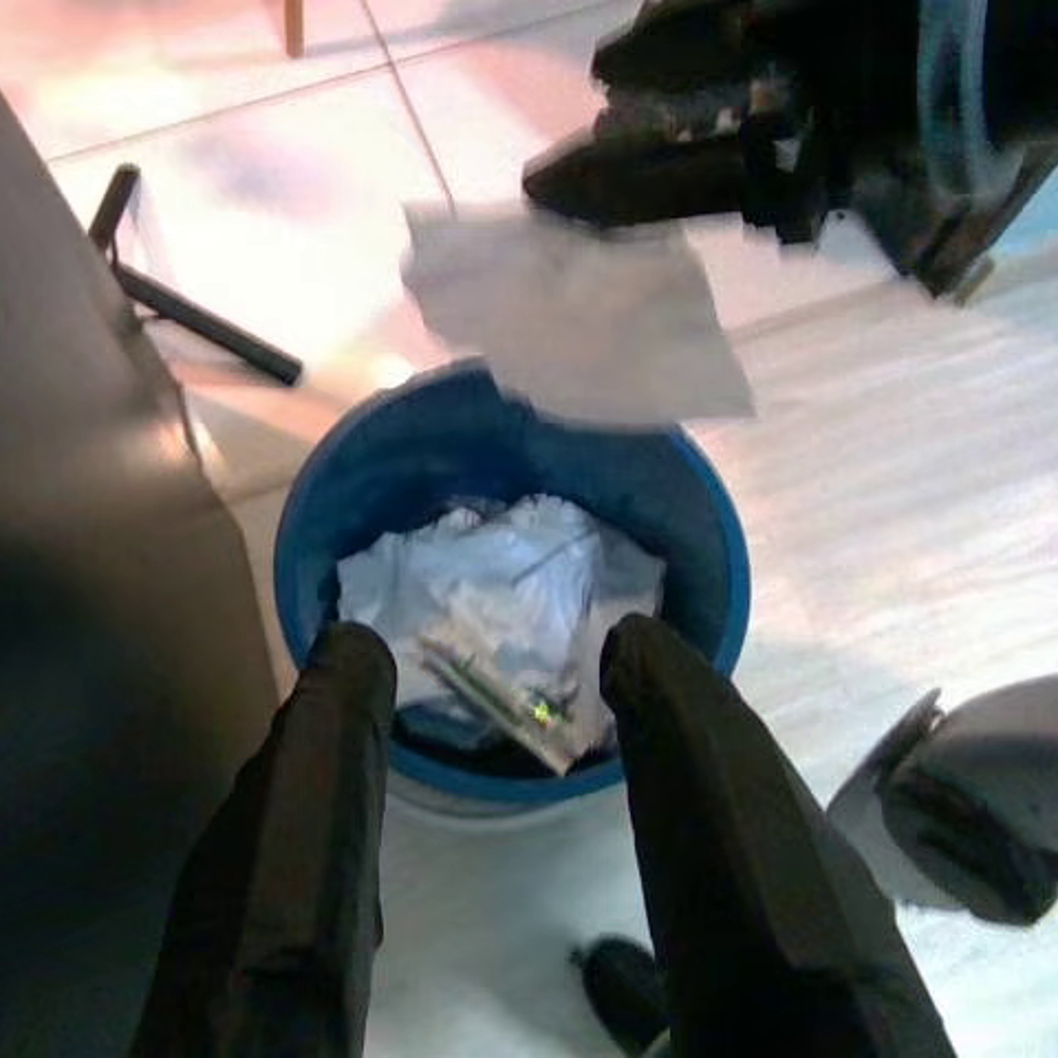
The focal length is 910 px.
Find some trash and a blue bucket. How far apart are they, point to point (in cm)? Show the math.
Trash: at (490, 600), depth ≈ 66.0 cm
Blue bucket: at (519, 457), depth ≈ 67.7 cm
Offset across the image ≈ 10.8 cm
Depth offset = 67.7 - 66.0 = 1.7 cm
Straight-line distance = √(offset across the image² + depth offset²) = √(10.8² + 1.7²) = 10.9 cm
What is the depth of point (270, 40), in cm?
108.5
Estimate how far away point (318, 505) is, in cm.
58.2
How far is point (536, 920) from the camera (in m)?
0.701
